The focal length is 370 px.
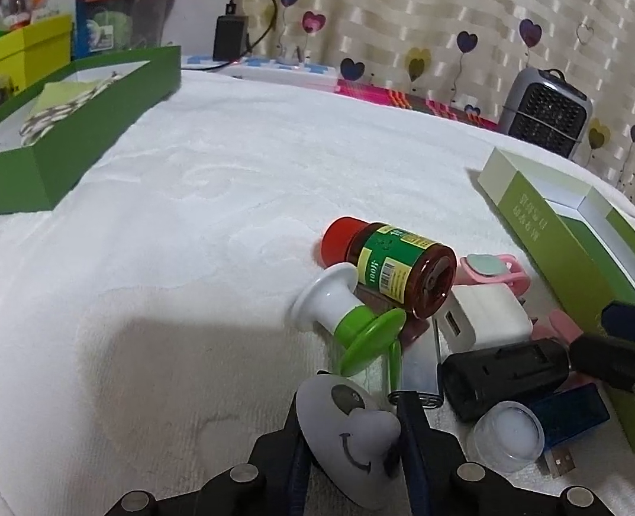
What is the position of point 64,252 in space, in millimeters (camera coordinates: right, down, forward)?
(-129, -8, 154)

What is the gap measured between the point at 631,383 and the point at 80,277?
237 millimetres

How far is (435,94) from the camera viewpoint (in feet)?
2.117

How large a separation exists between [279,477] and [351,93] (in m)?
0.500

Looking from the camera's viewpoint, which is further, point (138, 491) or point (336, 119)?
point (336, 119)

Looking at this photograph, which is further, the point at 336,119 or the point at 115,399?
the point at 336,119

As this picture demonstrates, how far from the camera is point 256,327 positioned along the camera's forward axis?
5.66 inches

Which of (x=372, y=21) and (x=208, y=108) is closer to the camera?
(x=208, y=108)

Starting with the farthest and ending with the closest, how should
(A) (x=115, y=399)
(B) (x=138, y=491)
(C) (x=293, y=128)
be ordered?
(C) (x=293, y=128), (A) (x=115, y=399), (B) (x=138, y=491)

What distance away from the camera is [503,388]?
119 millimetres

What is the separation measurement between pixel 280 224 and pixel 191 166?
8.1cm

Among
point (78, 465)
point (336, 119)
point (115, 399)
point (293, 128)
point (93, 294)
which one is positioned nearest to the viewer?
point (78, 465)

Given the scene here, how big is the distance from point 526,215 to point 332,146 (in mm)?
155

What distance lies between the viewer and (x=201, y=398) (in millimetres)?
117

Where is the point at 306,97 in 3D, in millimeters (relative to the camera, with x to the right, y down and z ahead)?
(-15, -170, 359)

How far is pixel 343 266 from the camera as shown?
136 millimetres

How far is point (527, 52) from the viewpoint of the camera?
23.14 inches

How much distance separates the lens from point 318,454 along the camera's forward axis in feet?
0.271

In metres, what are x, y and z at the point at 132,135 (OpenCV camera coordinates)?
(-0.144, -0.099, 0.246)

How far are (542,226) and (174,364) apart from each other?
0.227 metres

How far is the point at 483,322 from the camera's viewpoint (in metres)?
0.142

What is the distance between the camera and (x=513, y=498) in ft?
0.181

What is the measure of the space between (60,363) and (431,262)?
5.90 inches
